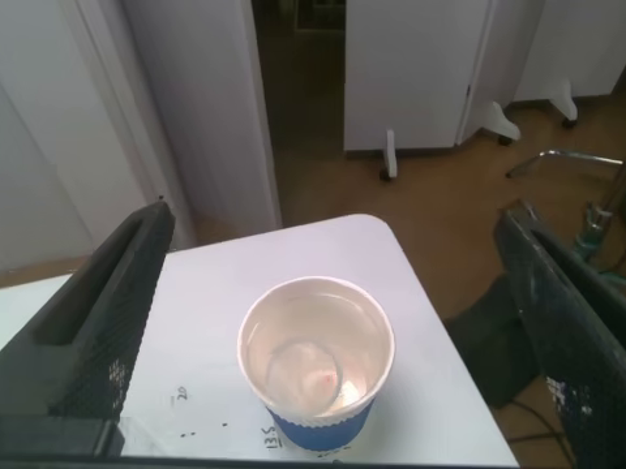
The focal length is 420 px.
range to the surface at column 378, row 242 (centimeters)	37
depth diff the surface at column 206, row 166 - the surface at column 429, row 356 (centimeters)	86
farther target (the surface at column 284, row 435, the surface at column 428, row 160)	surface at column 428, row 160
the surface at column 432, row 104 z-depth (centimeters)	142
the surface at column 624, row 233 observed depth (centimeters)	129
